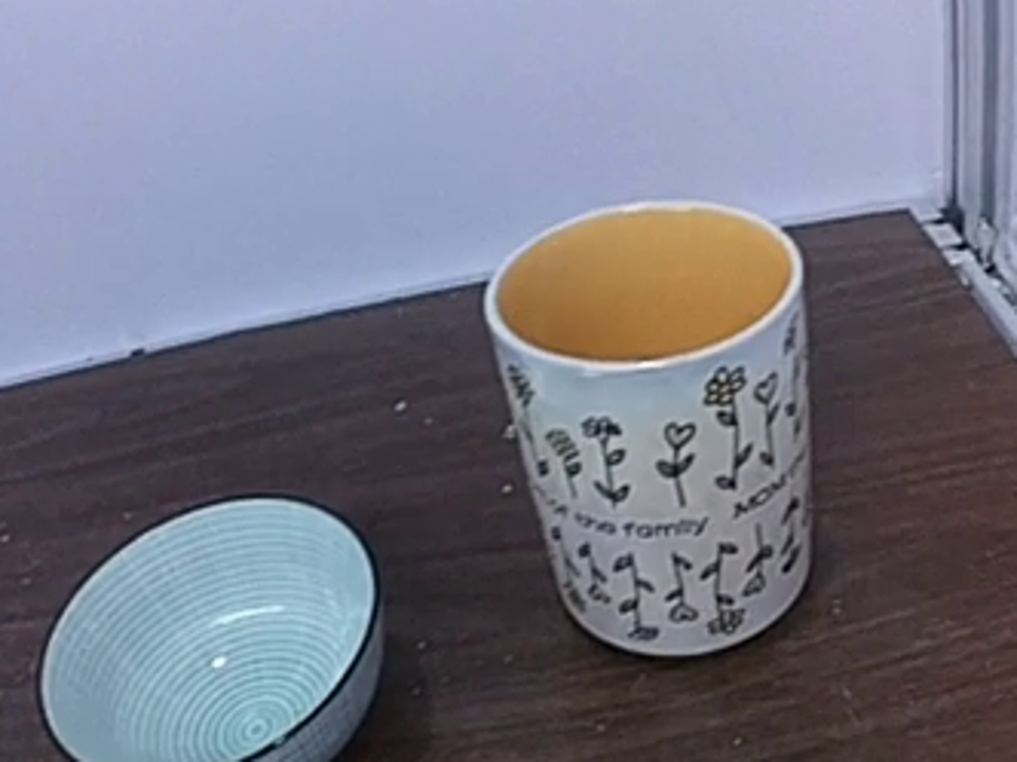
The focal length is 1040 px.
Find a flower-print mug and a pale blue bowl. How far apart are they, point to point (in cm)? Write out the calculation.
Flower-print mug: at (635, 304), depth ≈ 32.6 cm
Pale blue bowl: at (212, 656), depth ≈ 33.6 cm
Gap across the image ≈ 18.4 cm
Depth gap = 33.6 - 32.6 = 1.0 cm
Total distance = sqrt(gap across the image^2 + depth gap^2) = sqrt(18.4^2 + 1.0^2) = 18.4 cm
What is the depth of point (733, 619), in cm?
31.2
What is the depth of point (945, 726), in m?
0.29
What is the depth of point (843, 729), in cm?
29.5
